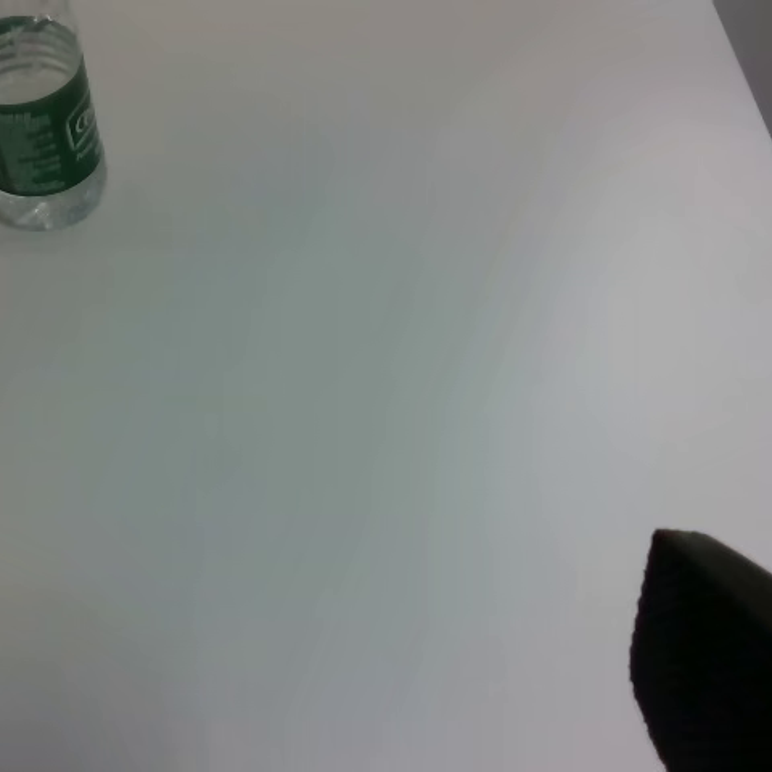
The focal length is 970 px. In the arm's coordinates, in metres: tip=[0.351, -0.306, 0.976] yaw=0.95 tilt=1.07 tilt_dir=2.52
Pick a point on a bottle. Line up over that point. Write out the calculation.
Bottle: pixel (28, 127)
Spot straight below the gripper: below the image
Error right in the image ≈ -0.104 m
Error up in the image ≈ 0.302 m
Image right, in the arm's axes = (cos(yaw), sin(yaw)) = (cos(0.95), sin(0.95)) = (0.582, 0.813)
Image up, in the arm's axes = (-sin(yaw), cos(yaw)) = (-0.813, 0.582)
Move = error right × image right + error up × image up = -0.104 × (0.582, 0.813) + 0.302 × (-0.813, 0.582) = (-0.306, 0.091) m
Goal = tip + move = (0.351, -0.306) + (-0.306, 0.091) = (0.045, -0.215) m
Distance to move = √((-0.306)² + 0.091²) = 0.319 m
Already lined up (within 0.02 m)? 0.319 ≥ 0.02, so no
